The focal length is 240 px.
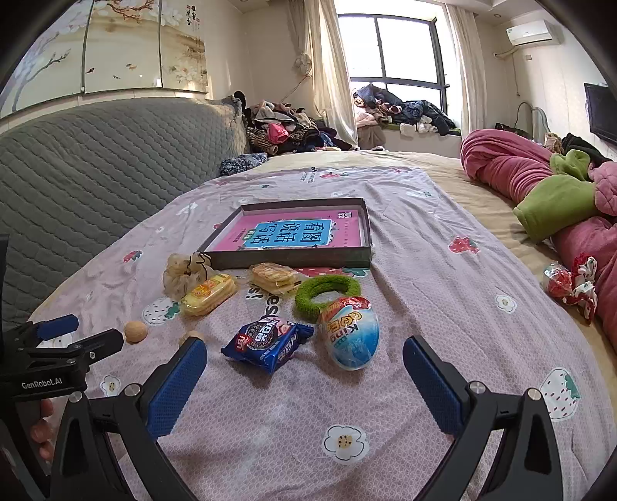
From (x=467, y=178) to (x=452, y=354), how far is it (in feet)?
3.107

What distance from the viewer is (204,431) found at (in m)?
0.152

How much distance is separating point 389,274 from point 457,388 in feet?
0.877

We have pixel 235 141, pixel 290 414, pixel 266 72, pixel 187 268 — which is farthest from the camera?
pixel 266 72

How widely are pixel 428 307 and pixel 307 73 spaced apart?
284.1 centimetres

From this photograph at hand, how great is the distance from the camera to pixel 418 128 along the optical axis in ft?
7.308

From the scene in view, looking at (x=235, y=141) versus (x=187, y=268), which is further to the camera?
(x=235, y=141)

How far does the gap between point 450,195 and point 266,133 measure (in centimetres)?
160.4

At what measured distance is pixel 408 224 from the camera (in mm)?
448

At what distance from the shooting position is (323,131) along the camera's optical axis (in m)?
1.931

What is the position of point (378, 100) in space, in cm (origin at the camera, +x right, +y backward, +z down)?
(90.3, -230.6, -210.7)

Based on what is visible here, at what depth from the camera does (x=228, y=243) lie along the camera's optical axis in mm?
466

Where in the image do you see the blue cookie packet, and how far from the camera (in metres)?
(266, 342), 0.207 metres

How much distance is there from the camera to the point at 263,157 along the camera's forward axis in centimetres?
148.4

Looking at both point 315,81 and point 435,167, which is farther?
point 315,81

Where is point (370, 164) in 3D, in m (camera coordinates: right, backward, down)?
(0.318, -1.062, -0.521)

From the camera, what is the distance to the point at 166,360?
0.721 feet

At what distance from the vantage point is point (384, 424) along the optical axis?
0.151 metres

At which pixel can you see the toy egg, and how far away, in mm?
(353, 337), 180 mm
